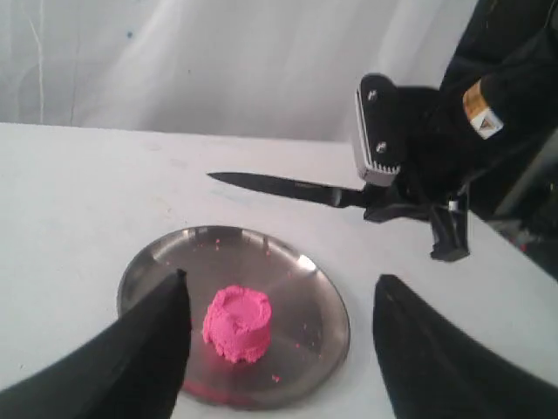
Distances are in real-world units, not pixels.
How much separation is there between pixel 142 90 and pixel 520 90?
677 millimetres

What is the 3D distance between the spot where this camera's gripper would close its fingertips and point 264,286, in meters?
0.42

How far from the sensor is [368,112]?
282mm

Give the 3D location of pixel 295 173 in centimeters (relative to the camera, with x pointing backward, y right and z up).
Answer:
(-81.2, 3.1, 3.2)

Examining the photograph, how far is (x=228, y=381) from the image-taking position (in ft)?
1.36

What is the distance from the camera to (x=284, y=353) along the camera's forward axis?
0.46m

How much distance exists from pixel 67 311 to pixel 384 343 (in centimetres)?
39.9

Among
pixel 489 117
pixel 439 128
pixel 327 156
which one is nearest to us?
pixel 489 117

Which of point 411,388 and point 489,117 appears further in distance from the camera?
point 489,117

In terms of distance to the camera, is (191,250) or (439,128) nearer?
(439,128)

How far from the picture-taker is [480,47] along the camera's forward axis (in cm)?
159.2

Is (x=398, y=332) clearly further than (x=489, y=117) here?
No

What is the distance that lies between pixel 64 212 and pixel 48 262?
9.0 cm

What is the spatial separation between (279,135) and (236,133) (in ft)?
0.35

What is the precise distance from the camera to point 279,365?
445 mm

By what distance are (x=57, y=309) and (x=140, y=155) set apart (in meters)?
0.33

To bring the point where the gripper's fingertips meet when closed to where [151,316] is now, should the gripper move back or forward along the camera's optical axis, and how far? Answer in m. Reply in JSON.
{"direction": "back", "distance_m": 0.029}

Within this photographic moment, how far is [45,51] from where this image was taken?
69.2 centimetres

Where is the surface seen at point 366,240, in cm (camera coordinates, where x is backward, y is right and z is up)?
(-70.0, 14.4, -8.2)

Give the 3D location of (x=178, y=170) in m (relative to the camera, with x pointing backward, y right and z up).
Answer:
(-0.697, -0.163, 0.031)

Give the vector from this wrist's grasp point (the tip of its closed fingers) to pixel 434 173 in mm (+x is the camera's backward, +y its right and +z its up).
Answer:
(-175, 105, 43)

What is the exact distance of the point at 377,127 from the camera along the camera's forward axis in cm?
28.0

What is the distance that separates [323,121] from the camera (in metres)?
1.02

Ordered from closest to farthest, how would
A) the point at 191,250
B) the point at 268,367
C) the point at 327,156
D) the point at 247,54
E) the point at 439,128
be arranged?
1. the point at 439,128
2. the point at 268,367
3. the point at 191,250
4. the point at 247,54
5. the point at 327,156

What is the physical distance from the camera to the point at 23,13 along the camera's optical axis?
0.65m

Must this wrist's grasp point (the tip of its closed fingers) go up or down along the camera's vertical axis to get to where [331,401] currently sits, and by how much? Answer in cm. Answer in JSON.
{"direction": "down", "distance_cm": 17.7}

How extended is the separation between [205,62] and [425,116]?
59.9cm
